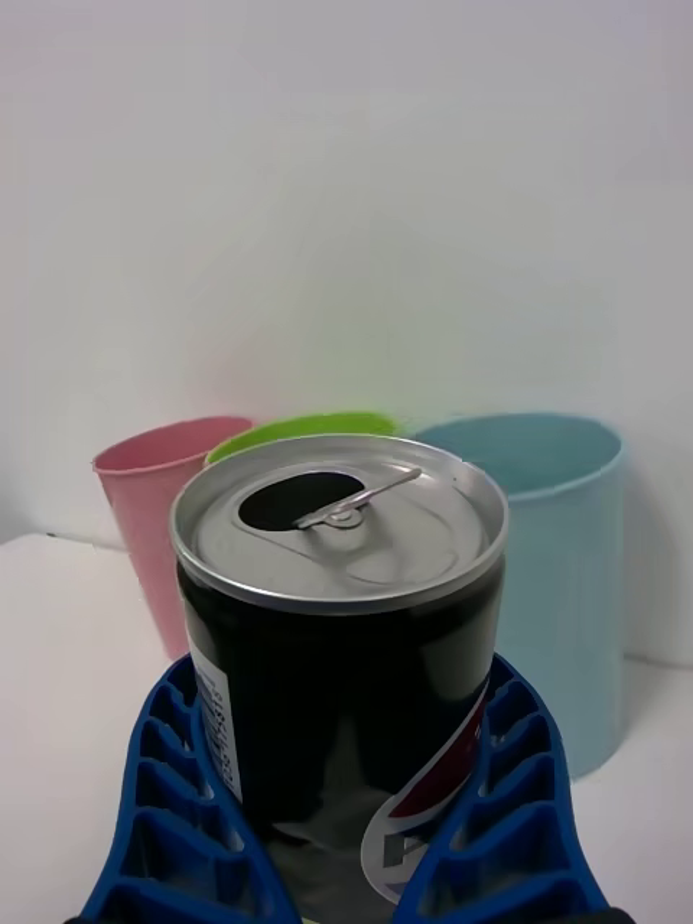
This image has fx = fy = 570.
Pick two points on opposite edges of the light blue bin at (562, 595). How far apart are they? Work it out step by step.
Physical size ≈ 22.2 cm
Edge pixels: (509, 414), (620, 703)
Size in pixels = √((620 − 509)² + (703 − 414)²) = 310 px
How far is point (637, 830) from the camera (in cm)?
34.4
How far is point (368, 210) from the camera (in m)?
0.461
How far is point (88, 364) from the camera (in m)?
0.752
